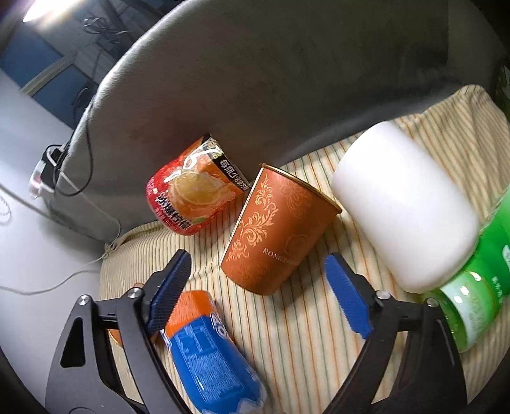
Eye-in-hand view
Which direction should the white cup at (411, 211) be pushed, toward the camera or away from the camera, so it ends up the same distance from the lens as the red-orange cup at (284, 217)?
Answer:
Away from the camera
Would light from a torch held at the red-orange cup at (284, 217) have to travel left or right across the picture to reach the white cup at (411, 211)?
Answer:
Right
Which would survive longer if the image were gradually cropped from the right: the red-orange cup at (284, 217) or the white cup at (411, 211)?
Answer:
The red-orange cup
